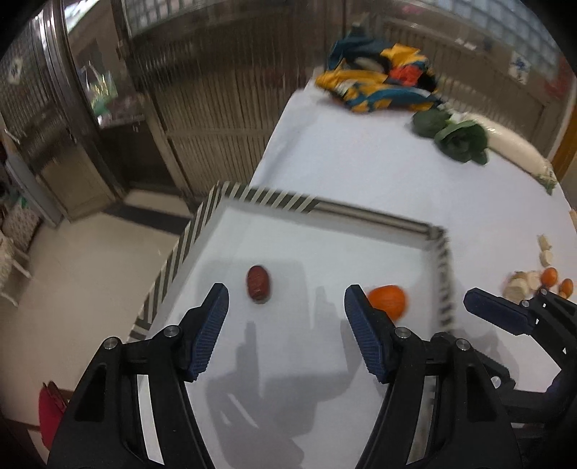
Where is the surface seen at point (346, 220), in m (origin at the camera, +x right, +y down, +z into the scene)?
(0.055, -0.014, 0.197)

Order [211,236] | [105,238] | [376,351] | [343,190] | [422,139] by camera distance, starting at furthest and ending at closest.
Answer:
[105,238]
[422,139]
[343,190]
[211,236]
[376,351]

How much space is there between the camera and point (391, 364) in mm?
62

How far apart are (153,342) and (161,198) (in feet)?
5.336

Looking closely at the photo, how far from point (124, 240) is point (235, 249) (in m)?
1.466

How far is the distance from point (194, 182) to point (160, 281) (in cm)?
105.4

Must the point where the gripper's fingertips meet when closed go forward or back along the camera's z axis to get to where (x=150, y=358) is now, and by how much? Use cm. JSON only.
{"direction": "back", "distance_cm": 7.2}

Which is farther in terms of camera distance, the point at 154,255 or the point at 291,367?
the point at 154,255

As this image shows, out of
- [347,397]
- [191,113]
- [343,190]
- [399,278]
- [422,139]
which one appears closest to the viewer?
[347,397]

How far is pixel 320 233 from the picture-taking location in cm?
21.0

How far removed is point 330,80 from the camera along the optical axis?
1.109ft

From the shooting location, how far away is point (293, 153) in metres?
0.294

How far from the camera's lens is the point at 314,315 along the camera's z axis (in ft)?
0.546

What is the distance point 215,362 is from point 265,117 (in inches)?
28.99

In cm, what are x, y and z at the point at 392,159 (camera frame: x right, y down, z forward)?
(15.3, -10.9, 27.7)

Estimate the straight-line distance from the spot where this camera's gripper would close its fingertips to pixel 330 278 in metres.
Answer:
0.065

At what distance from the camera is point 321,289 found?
0.587ft

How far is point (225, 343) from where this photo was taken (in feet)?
0.512

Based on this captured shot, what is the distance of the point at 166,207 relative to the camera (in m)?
1.359

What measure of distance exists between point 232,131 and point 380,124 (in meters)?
0.602

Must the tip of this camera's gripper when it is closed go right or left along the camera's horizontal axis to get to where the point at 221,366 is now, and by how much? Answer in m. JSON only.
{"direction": "left", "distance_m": 0.049}

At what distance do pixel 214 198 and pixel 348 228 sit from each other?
0.133m

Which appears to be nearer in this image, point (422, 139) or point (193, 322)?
point (193, 322)

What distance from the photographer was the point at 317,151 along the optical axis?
0.292 metres

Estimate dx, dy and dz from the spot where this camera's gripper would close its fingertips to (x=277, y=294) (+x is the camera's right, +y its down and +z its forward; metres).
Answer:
(-0.007, 0.013, 0.048)

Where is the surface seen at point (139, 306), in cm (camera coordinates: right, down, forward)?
(-78.3, 37.6, 96.0)

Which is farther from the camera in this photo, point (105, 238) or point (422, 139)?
point (105, 238)
